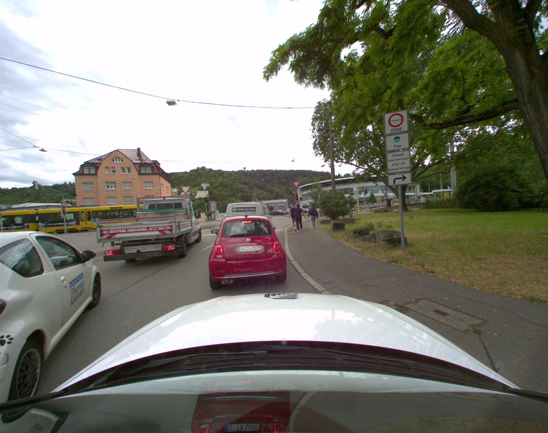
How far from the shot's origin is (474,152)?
58.7 feet

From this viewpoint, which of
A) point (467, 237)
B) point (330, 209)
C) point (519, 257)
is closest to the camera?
point (519, 257)

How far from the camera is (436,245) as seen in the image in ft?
20.1

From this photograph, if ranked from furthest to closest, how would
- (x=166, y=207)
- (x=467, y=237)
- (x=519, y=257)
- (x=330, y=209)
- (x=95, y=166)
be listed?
1. (x=95, y=166)
2. (x=330, y=209)
3. (x=166, y=207)
4. (x=467, y=237)
5. (x=519, y=257)

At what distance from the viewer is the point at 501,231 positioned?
7.02 meters

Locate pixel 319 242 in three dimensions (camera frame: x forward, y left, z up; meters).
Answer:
(8.84, -1.96, -1.08)

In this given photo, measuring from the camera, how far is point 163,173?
5388 centimetres

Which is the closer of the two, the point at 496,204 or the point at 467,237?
the point at 467,237

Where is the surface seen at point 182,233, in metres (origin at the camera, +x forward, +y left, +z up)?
(7.32, 3.18, -0.59)

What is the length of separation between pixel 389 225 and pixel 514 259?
6578mm

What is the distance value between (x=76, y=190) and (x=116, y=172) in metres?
8.17

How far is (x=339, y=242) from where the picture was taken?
8.52 m

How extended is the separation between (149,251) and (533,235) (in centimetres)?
1190

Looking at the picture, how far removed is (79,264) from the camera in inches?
125

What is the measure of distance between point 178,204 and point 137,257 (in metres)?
3.08

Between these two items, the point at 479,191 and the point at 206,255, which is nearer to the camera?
the point at 206,255

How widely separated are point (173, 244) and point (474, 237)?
32.1ft

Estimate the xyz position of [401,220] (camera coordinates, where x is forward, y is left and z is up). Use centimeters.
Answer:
(1377, -855, -27)

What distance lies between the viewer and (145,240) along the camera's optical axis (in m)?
6.96

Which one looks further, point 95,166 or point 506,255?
point 95,166

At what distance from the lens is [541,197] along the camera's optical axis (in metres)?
15.5

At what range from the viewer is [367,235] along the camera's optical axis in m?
8.03

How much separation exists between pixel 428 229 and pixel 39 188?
3653cm
